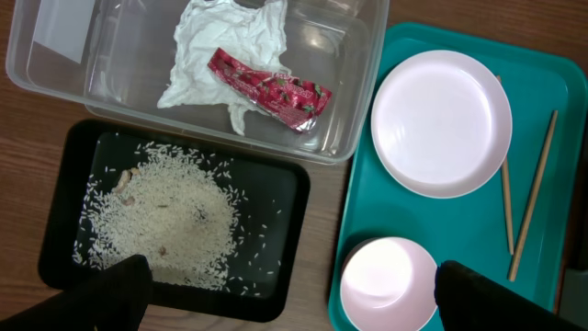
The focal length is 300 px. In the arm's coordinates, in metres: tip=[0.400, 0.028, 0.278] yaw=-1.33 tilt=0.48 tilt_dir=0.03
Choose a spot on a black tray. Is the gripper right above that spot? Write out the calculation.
Black tray: pixel (274, 179)
Going straight down, the gripper lands at: (270, 196)
Offset right in the picture ≈ 0.004 m
Offset up in the picture ≈ 0.021 m
Picture right, in the arm's axes = (cos(yaw), sin(yaw)) = (cos(-1.33), sin(-1.33)) = (0.238, -0.971)
Picture up, in the arm's axes = (-sin(yaw), cos(yaw)) = (0.971, 0.238)
Move = offset right * picture right + offset up * picture up = 0.004 * (0.238, -0.971) + 0.021 * (0.971, 0.238) = (0.021, 0.001) m
Goal = tip + move = (0.400, 0.028) + (0.021, 0.001) = (0.421, 0.029) m
Distance to move = sqrt(0.021^2 + 0.001^2) = 0.021 m
Lined up (within 0.02 m)? 0.021 >= 0.02, so no
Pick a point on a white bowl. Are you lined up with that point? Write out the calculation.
White bowl: pixel (442, 118)
Going straight down, the gripper lands at: (270, 196)
Offset right in the picture ≈ 0.224 m
Offset up in the picture ≈ 0.104 m
Picture right, in the arm's axes = (cos(yaw), sin(yaw)) = (cos(-1.33), sin(-1.33)) = (0.238, -0.971)
Picture up, in the arm's axes = (-sin(yaw), cos(yaw)) = (0.971, 0.238)
Move = offset right * picture right + offset up * picture up = 0.224 * (0.238, -0.971) + 0.104 * (0.971, 0.238) = (0.154, -0.193) m
Goal = tip + move = (0.400, 0.028) + (0.154, -0.193) = (0.554, -0.165) m
Distance to move = sqrt(0.154^2 + (-0.193)^2) = 0.247 m
Lined up (within 0.02 m)? 0.247 >= 0.02, so no
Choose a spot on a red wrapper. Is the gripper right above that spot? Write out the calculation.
Red wrapper: pixel (292, 97)
Going straight down, the gripper lands at: (270, 196)
Offset right in the picture ≈ 0.023 m
Offset up in the picture ≈ 0.115 m
Picture right, in the arm's axes = (cos(yaw), sin(yaw)) = (cos(-1.33), sin(-1.33)) = (0.238, -0.971)
Picture up, in the arm's axes = (-sin(yaw), cos(yaw)) = (0.971, 0.238)
Move = offset right * picture right + offset up * picture up = 0.023 * (0.238, -0.971) + 0.115 * (0.971, 0.238) = (0.117, 0.005) m
Goal = tip + move = (0.400, 0.028) + (0.117, 0.005) = (0.517, 0.033) m
Distance to move = sqrt(0.117^2 + 0.005^2) = 0.117 m
Lined up (within 0.02 m)? 0.117 >= 0.02, so no
